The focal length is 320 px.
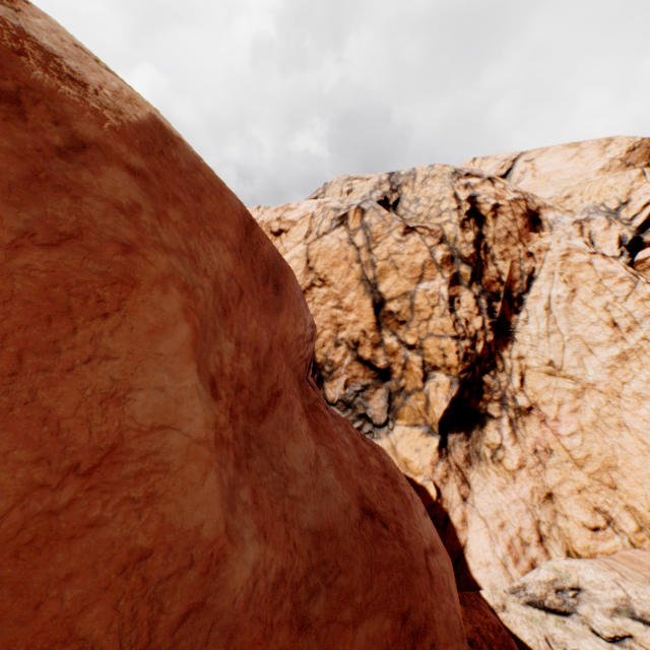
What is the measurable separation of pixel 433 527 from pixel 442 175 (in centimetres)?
2164

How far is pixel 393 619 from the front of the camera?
9.15ft

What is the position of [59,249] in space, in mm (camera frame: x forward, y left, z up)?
(1262, 1031, 294)

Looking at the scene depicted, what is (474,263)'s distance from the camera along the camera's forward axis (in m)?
19.7

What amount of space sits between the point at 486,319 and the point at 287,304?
18.8 meters

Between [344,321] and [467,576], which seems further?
[344,321]

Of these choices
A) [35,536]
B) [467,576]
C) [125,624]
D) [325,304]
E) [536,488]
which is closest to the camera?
[35,536]

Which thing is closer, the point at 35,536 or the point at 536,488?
the point at 35,536

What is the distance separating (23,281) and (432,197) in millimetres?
22975

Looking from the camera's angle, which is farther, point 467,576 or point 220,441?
point 467,576

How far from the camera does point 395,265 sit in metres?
20.0

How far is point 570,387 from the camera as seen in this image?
1884cm

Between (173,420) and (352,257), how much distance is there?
20.4 m

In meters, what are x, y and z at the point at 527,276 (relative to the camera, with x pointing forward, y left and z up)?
(20.94, -13.05, 3.11)

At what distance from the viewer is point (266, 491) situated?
2.37 meters

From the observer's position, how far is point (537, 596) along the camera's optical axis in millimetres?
12656

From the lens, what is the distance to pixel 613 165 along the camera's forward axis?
45.2 m

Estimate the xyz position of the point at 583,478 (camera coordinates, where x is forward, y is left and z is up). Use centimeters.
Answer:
(1661, -1321, -786)

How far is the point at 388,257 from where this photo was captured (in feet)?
66.3

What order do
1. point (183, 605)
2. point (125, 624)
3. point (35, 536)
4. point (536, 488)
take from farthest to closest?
1. point (536, 488)
2. point (183, 605)
3. point (125, 624)
4. point (35, 536)

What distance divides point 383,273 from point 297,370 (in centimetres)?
1720

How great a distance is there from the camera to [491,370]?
739 inches

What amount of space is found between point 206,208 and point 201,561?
7.23ft
